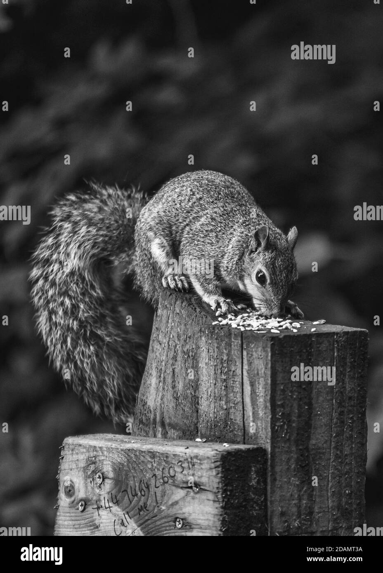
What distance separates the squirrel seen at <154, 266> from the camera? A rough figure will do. Approximately 100 centimetres.
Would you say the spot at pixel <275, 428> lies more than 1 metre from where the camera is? no
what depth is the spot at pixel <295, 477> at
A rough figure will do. 73 centimetres or so.
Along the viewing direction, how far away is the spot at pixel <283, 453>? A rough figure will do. The spot at pixel <283, 453> sits about 73 centimetres away.
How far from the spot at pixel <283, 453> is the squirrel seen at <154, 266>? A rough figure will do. Around 32 centimetres, point to point.
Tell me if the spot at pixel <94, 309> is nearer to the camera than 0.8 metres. no
